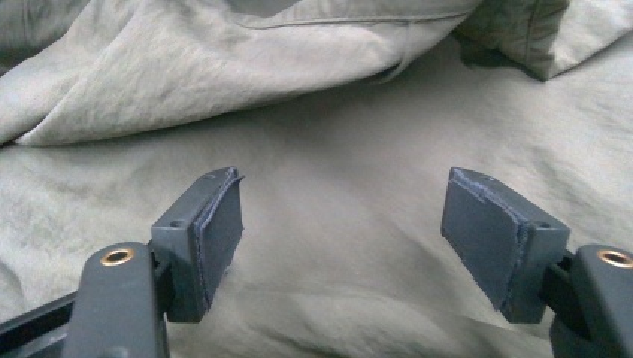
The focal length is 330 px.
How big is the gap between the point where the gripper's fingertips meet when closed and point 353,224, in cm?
2.3

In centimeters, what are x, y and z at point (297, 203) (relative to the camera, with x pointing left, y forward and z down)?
(0.8, 14.0, 1.1)

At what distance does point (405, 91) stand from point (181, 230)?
0.453ft

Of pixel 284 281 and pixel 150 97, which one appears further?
pixel 150 97

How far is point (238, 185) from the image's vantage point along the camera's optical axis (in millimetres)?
97

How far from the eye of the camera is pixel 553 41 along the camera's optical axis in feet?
0.458

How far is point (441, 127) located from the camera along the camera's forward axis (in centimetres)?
15.4

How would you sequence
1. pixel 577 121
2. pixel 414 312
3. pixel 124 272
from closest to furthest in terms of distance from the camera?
pixel 124 272, pixel 414 312, pixel 577 121

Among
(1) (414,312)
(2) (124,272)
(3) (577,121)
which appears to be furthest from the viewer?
(3) (577,121)

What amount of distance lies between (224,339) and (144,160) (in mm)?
98

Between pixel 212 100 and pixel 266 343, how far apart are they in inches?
4.01

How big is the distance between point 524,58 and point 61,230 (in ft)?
0.748

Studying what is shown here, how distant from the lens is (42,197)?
0.512ft

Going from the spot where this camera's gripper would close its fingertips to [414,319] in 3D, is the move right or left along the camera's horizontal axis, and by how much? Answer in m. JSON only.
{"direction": "right", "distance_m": 0.024}

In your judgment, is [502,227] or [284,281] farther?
[284,281]

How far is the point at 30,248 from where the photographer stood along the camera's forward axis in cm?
14.1

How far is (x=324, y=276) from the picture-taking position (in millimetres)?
121

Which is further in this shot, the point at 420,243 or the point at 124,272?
the point at 420,243

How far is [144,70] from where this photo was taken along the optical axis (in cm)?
14.7

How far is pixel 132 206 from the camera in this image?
14.7 cm

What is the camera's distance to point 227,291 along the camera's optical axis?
0.122m

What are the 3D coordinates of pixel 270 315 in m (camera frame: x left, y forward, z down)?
(0.016, 0.115, 0.049)

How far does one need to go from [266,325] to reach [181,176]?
3.20 inches

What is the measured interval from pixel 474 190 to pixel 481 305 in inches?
1.92

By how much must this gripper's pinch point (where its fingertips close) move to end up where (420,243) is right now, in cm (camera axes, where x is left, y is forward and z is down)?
(-3.1, 1.1, 1.8)

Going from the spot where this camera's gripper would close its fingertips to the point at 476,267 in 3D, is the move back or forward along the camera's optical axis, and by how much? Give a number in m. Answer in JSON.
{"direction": "back", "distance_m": 0.029}

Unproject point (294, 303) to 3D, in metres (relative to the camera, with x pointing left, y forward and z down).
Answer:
(0.008, 0.117, 0.045)
